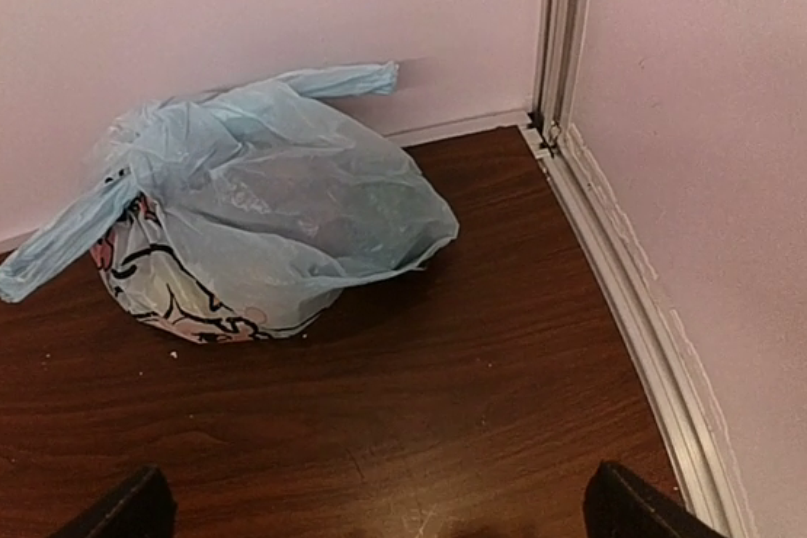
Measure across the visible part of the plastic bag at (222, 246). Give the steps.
Real size ≈ 16.9 cm
Edge pixels: (190, 97), (242, 338)
Size in pixels = √((242 − 190)² + (338 − 97)²) = 247 px
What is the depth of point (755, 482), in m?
0.228
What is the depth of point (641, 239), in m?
0.365
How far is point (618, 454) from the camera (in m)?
0.268
